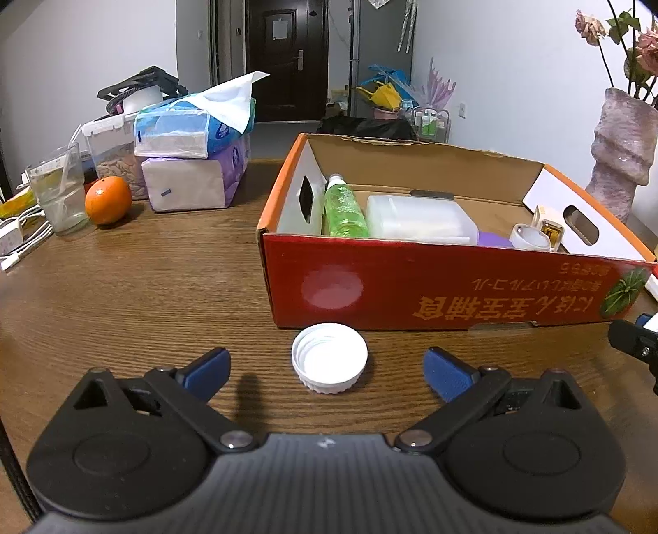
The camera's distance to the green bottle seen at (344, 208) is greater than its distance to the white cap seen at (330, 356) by 97 millimetres.
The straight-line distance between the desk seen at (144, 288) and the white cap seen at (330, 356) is 168 millimetres.
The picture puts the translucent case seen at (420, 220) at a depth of 225 millimetres.
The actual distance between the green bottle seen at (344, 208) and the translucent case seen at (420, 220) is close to 67 millimetres.
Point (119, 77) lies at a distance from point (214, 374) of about 2930 millimetres.
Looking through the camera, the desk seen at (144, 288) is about 223 millimetres away.
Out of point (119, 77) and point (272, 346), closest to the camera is point (272, 346).
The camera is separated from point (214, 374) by 116 millimetres.
